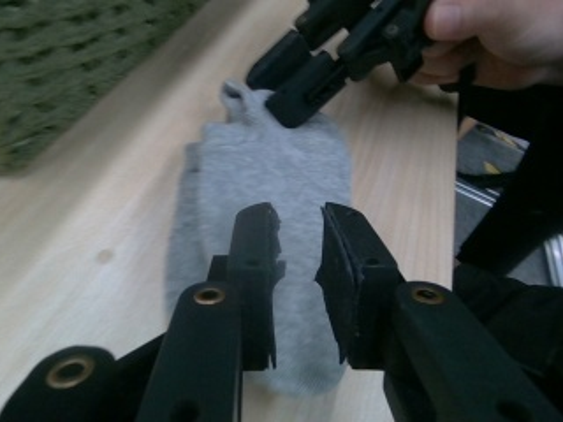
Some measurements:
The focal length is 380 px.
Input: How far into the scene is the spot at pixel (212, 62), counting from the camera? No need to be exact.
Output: Looks like 23 cm.
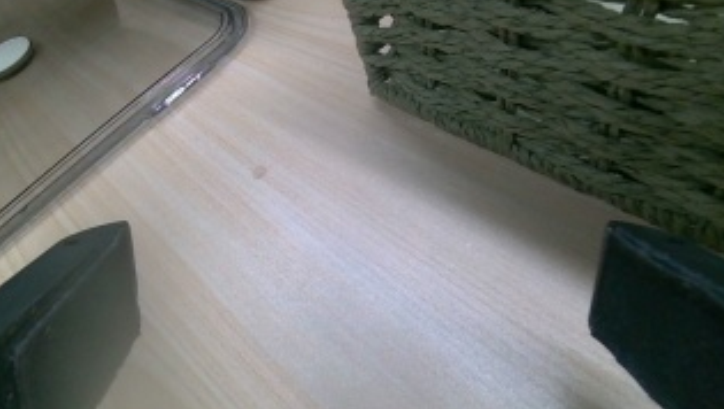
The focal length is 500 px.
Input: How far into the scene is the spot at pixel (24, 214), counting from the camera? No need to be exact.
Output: Looks like 20 cm.
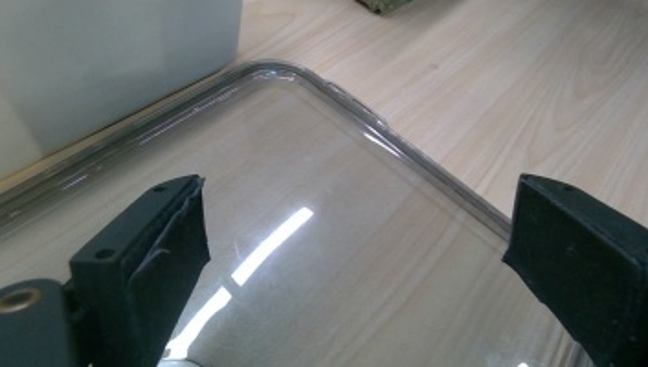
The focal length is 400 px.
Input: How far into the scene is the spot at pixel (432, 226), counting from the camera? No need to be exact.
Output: Looks like 18 cm.
